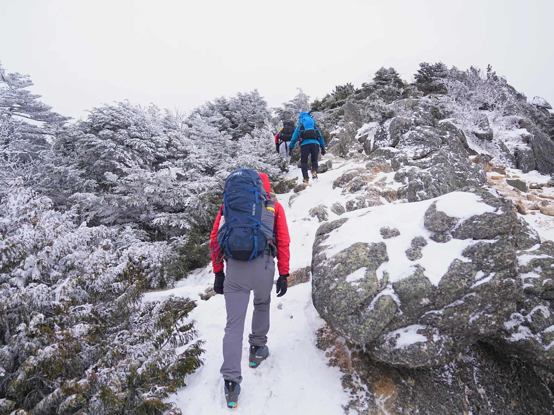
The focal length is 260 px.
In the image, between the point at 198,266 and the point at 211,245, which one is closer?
the point at 211,245

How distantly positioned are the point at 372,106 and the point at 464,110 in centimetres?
457

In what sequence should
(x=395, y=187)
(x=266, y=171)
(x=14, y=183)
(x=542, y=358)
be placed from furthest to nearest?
1. (x=266, y=171)
2. (x=395, y=187)
3. (x=14, y=183)
4. (x=542, y=358)

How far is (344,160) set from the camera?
1119 cm

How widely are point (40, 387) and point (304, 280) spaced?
373 cm

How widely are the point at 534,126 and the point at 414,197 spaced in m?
11.7

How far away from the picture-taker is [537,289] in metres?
3.23

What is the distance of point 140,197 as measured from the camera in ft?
27.4

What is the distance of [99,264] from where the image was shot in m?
4.30

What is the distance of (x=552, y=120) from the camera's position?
1745 cm

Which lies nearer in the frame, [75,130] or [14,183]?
[14,183]

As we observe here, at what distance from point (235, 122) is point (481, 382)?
1786 centimetres

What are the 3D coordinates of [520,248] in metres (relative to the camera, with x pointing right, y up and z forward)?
(3.58, -0.61, 3.67)

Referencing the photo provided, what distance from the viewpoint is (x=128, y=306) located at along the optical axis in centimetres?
405

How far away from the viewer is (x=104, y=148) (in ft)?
32.9

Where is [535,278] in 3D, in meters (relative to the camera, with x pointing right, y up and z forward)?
(3.42, -0.94, 3.30)

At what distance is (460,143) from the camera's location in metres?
10.1

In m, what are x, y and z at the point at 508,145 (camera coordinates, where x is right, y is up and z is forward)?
(10.64, 2.87, 11.49)

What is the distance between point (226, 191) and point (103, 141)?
339 inches

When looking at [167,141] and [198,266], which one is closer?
[198,266]

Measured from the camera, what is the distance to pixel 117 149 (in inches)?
385

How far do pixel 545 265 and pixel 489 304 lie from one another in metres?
1.41

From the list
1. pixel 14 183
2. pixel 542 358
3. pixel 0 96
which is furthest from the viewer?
pixel 0 96
